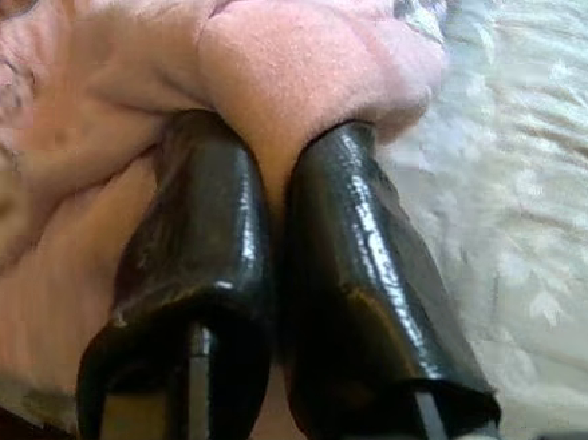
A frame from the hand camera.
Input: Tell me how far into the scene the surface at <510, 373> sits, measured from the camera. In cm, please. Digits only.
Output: 42.0
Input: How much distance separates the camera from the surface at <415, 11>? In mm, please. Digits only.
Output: 678
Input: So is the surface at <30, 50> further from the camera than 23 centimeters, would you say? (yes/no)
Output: Yes.
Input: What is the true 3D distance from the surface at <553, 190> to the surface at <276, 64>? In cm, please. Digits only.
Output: 55.1
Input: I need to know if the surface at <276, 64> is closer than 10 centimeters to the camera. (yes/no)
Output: Yes.
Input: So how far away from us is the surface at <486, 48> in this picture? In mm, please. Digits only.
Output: 721
